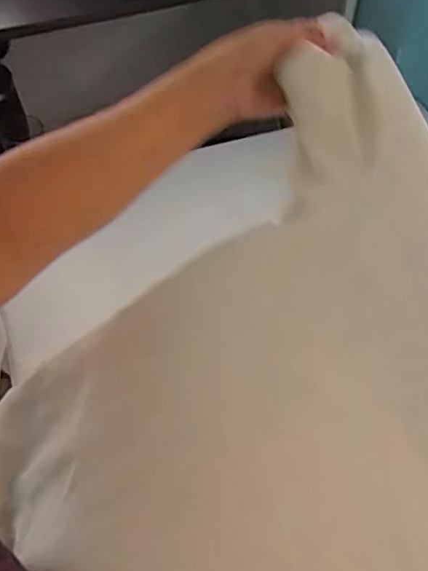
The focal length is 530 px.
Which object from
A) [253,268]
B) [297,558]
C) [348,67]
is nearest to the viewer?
[297,558]

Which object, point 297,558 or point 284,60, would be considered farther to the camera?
point 284,60

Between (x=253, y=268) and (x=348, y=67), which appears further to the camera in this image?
(x=348, y=67)

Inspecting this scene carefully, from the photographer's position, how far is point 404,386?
0.320 meters

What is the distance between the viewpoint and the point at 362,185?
364 millimetres

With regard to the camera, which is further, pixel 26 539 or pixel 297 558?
pixel 26 539

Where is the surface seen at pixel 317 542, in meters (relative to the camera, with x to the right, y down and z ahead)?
(0.063, 0.153, 0.308)

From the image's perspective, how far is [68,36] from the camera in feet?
3.069

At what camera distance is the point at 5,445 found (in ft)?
1.454

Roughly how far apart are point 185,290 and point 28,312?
43.0cm

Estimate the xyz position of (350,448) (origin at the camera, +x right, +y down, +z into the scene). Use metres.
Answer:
(0.086, 0.101, 0.319)

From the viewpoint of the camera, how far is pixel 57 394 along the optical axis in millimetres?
426

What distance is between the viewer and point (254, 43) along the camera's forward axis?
0.416 meters

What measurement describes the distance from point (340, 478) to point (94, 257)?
1.743ft

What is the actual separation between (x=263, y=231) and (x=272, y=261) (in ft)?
0.080

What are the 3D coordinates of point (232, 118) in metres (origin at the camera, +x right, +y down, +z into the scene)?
(0.017, -0.133, 0.428)

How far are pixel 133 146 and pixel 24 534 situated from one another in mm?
295

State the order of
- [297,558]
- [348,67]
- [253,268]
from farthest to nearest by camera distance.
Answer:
[348,67] → [253,268] → [297,558]

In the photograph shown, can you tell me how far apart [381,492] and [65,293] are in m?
0.568

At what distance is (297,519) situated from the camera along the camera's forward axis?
31.5 centimetres

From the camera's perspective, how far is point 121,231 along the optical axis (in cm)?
72.7

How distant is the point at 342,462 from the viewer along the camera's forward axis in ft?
1.043

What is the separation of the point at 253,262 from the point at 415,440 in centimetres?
16.4
